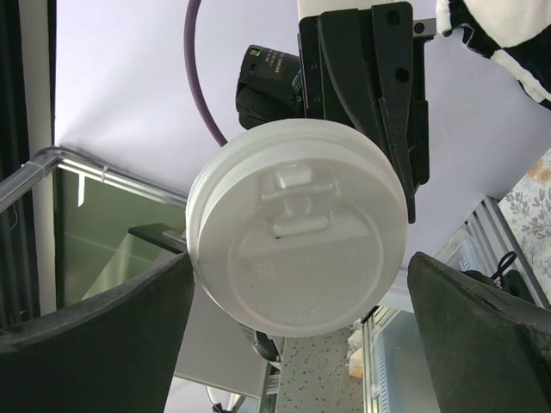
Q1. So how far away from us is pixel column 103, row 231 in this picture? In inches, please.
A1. 131.5 inches from the camera.

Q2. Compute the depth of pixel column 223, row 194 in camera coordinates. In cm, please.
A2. The depth is 12.3 centimeters.

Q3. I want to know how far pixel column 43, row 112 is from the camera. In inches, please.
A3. Approximately 98.8 inches.

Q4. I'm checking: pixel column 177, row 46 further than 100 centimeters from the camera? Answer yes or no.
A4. no

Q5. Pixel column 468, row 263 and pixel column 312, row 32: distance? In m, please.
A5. Around 0.698 meters.

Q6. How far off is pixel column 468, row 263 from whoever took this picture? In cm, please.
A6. Roughly 74.9 centimeters.

